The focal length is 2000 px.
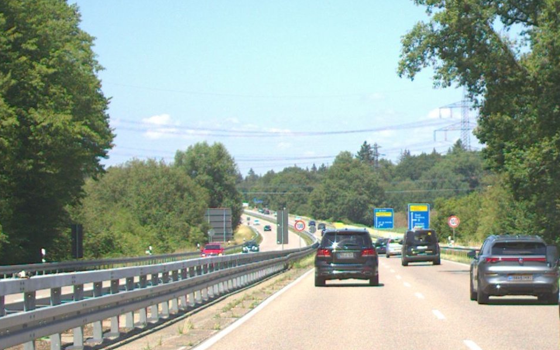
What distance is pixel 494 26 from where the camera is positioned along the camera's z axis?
248 feet

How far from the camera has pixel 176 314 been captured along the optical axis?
36.8 meters

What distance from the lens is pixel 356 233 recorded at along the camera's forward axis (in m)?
58.5

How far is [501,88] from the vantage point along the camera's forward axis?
77751 millimetres

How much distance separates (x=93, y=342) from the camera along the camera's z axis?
2670cm

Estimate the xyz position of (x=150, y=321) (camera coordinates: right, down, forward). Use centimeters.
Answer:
(-211, 237, 3275)

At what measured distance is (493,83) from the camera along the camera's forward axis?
257ft

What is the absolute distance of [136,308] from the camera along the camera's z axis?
28394 mm

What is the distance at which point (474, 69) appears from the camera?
3080 inches

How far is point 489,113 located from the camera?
79.1 meters
